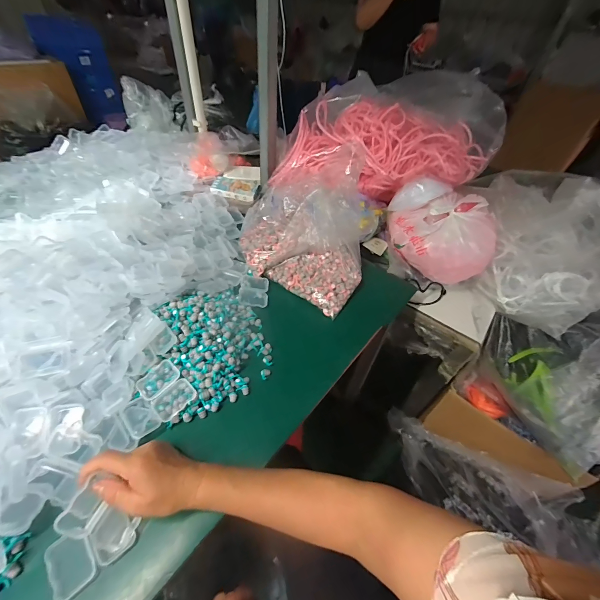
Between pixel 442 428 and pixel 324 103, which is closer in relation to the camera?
pixel 324 103

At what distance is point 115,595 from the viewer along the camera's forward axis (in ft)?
0.969

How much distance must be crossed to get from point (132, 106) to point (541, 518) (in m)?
1.684

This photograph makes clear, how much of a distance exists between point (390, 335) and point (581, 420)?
449mm

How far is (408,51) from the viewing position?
5.078ft

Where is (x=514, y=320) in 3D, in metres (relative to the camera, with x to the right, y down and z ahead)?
(0.513, 0.048, 0.692)

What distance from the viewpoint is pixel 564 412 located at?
2.152ft

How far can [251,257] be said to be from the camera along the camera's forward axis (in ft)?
2.034

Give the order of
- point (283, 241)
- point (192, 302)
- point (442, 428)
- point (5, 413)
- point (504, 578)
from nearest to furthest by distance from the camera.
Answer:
point (504, 578) → point (5, 413) → point (192, 302) → point (283, 241) → point (442, 428)

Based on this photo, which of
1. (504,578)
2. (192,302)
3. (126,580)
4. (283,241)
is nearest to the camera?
(504,578)

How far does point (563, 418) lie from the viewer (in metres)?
0.659

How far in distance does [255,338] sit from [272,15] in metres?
0.605

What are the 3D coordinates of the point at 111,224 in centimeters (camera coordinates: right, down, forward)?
(-35.6, -14.3, 54.5)

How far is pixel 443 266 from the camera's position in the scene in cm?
65.2

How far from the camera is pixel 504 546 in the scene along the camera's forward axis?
0.699 feet

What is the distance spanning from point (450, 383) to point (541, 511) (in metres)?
0.400

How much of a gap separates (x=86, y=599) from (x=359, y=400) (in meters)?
0.972

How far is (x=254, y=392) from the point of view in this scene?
45.4 cm

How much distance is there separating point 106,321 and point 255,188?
52.4 centimetres

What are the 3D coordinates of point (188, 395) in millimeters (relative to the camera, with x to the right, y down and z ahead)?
(-164, 141, 425)

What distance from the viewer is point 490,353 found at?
754 millimetres

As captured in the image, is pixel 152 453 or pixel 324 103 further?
pixel 324 103

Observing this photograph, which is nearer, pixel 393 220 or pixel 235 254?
pixel 235 254
